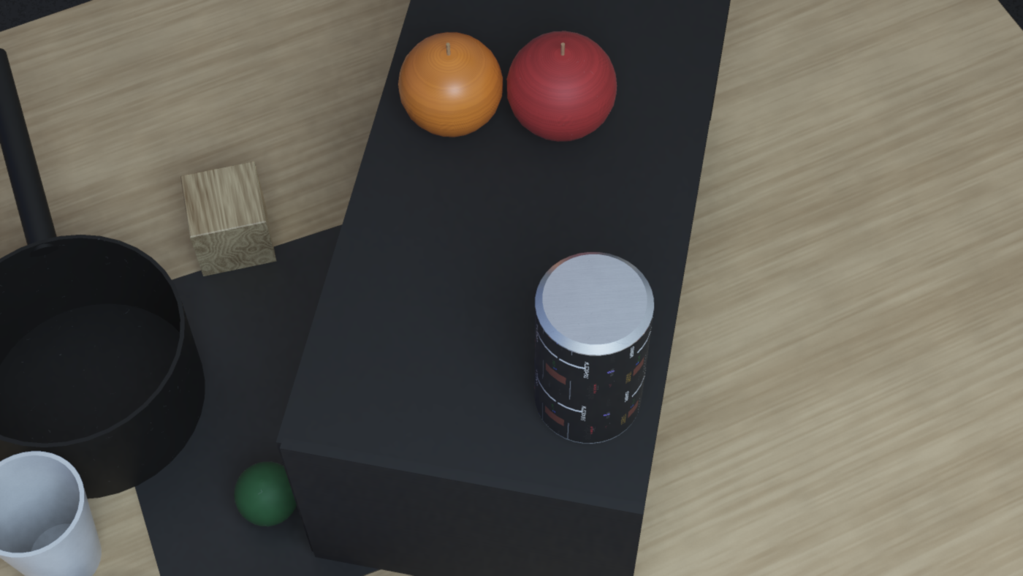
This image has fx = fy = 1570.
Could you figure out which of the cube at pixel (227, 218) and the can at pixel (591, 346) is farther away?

the cube

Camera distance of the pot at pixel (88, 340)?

1199 mm

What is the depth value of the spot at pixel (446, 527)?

1012 mm

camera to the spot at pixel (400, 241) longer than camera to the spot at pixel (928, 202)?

no

